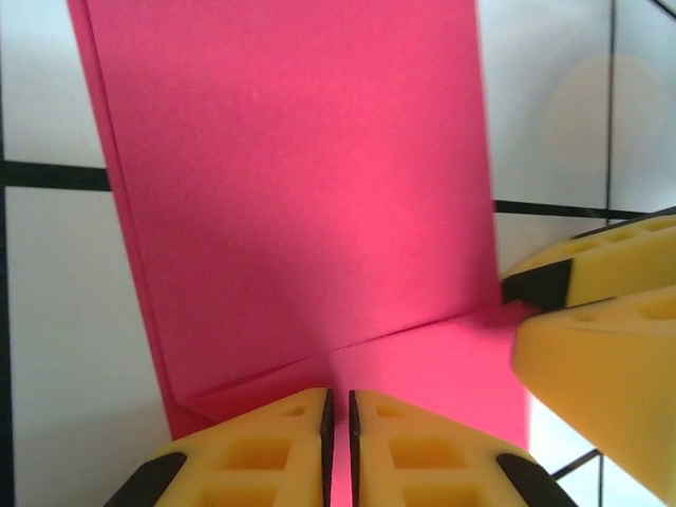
Find any sheet and give the pixel. (x=306, y=190)
Estimate the distance that separates point (x=404, y=114) and point (x=568, y=155). 8.3 centimetres.
Next, the distance between point (x=276, y=435) and point (x=602, y=265). 10.5 centimetres.
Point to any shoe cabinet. Not in frame.
